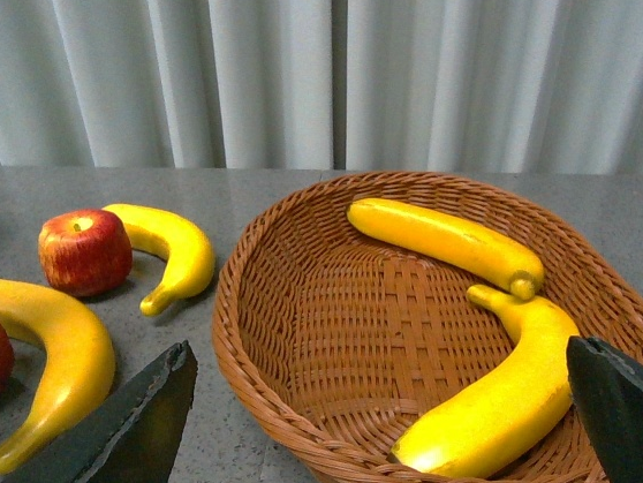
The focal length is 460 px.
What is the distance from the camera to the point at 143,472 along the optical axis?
0.083 meters

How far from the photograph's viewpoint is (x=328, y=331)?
325 millimetres

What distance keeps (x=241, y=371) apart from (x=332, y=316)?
0.129 m

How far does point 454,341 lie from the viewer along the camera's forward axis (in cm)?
31.4

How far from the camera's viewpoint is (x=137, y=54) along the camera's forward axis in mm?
619

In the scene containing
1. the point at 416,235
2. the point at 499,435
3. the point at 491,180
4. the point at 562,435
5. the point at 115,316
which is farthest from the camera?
the point at 491,180

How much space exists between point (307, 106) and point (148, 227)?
28.9 cm

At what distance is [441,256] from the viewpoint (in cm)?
38.5

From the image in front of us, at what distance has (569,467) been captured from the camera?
21.1cm

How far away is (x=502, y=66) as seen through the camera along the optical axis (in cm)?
59.4

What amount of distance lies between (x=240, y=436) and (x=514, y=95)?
1.803ft

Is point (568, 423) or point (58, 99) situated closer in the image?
point (568, 423)

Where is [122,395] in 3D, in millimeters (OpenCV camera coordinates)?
(-34, 26, 78)

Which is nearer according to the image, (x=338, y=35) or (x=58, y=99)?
(x=338, y=35)

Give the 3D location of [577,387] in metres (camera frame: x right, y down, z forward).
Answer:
(0.055, 0.031, 0.096)

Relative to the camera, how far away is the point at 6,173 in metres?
0.659

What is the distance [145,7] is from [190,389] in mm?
629

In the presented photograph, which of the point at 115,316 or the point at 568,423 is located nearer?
the point at 568,423

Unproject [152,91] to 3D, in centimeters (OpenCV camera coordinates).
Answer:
(-23.5, -20.9, 64.6)

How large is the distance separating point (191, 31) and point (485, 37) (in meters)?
0.375

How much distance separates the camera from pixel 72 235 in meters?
0.360

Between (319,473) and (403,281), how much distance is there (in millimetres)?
213

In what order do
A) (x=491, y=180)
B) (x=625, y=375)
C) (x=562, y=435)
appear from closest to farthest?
1. (x=625, y=375)
2. (x=562, y=435)
3. (x=491, y=180)
